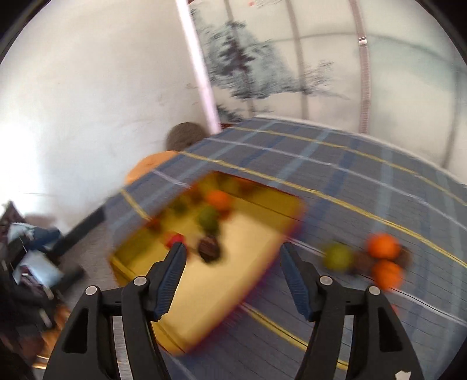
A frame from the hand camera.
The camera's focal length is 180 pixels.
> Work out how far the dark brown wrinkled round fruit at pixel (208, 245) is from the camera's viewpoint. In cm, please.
22.5
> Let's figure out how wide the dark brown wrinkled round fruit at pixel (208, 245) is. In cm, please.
2.9
